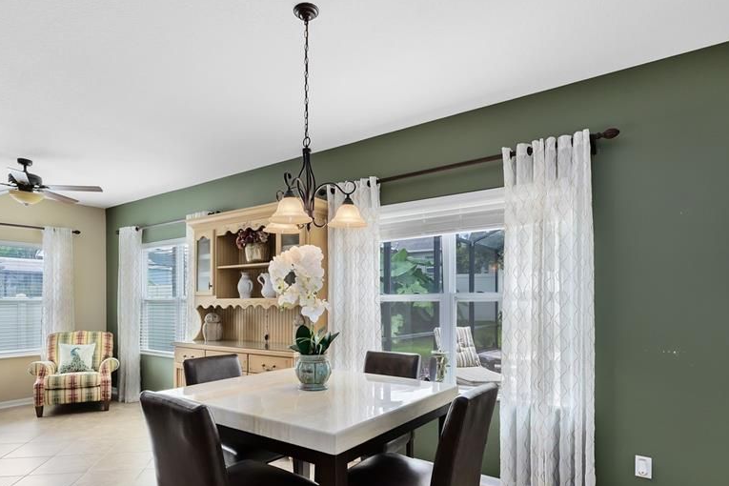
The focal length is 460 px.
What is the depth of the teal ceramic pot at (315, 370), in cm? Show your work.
Endpoints: (313, 354), (313, 391)
Physical span ~ 16.9 cm
Span in the image = 391 - 354 = 37 px
Depth = focal length * physical span / span in the image = 460 * 16.9 / 37 = 210.1 cm
